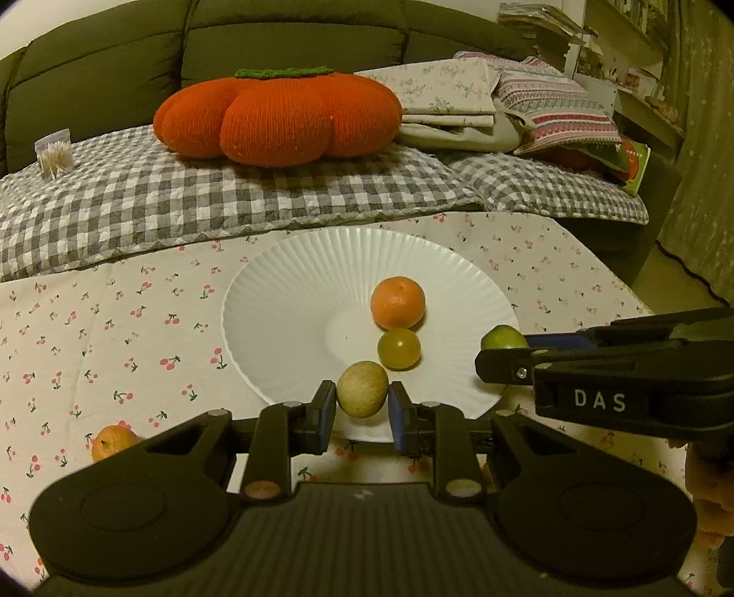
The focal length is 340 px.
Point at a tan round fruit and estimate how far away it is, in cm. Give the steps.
Location: (363, 388)
Edges: (362, 361), (362, 419)
Span in pixels = 419 − 361 = 58 px
Real span ≈ 2.6 cm
Distance from the camera = focal length × real span ÷ span in pixels = 340 × 2.6 ÷ 58 = 15.2 cm
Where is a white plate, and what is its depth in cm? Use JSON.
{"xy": [285, 285], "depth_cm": 26.4}
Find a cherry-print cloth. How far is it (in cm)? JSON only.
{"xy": [115, 331], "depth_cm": 24.0}
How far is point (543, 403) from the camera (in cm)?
11.2
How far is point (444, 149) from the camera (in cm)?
60.6
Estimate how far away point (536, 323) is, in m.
0.30
